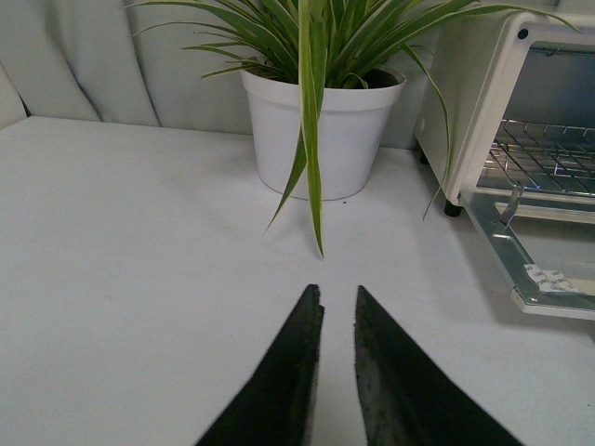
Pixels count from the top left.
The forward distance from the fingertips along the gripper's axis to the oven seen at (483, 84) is 26.5 centimeters.
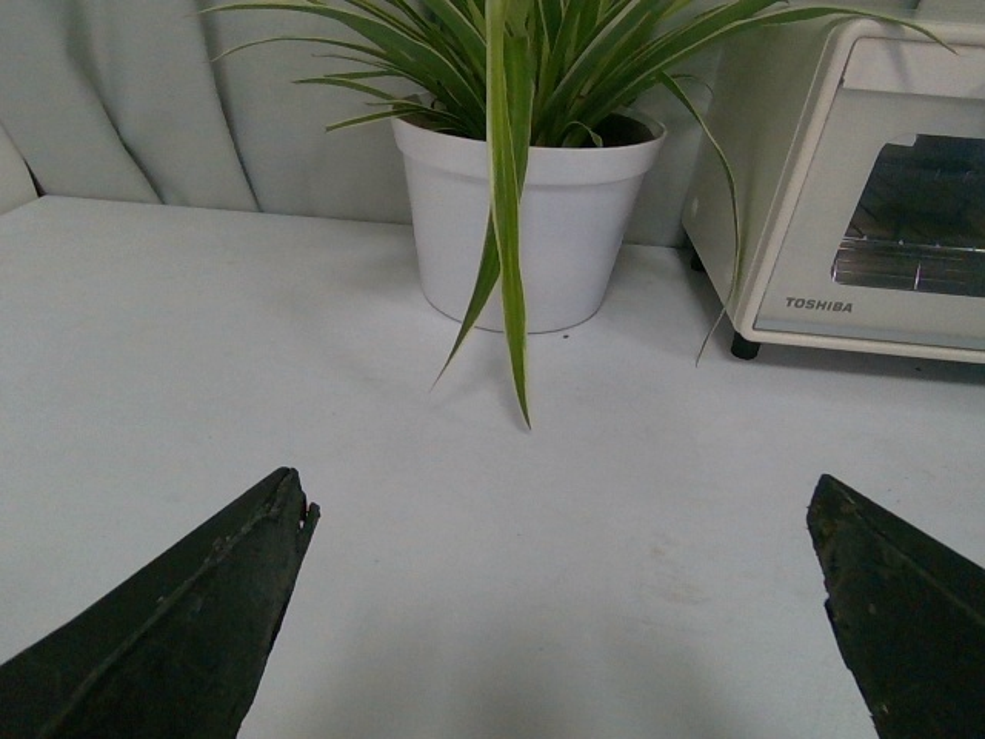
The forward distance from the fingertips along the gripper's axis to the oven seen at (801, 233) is 25.8 centimeters.
